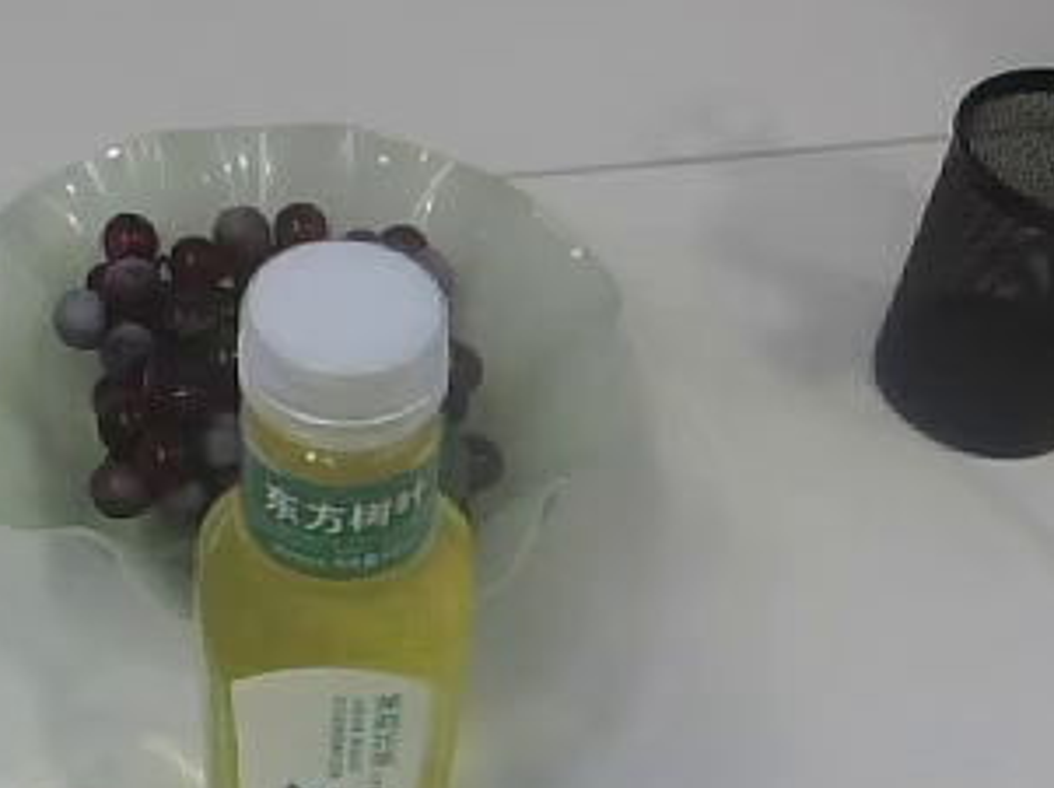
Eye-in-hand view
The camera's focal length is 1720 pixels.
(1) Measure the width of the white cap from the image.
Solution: 3.9 centimeters.
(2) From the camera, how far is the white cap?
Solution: 32.0 centimeters.
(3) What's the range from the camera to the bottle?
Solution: 35.0 centimeters.
